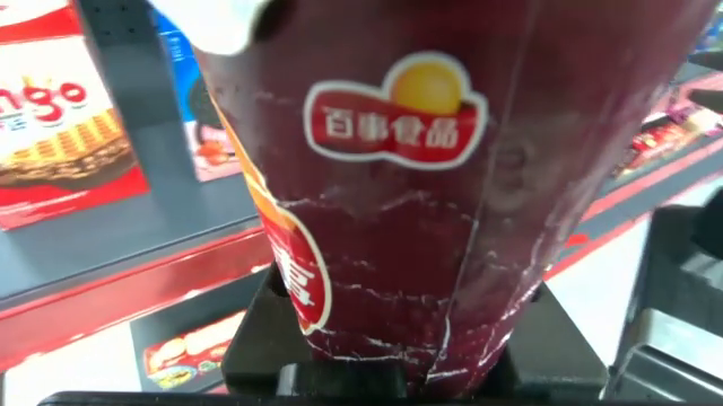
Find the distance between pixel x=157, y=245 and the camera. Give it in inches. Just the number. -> 11.2
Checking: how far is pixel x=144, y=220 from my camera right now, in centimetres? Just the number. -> 29.6
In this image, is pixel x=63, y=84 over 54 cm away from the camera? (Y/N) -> N
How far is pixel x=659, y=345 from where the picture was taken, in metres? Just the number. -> 0.337
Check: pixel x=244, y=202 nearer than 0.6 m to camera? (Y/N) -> Y
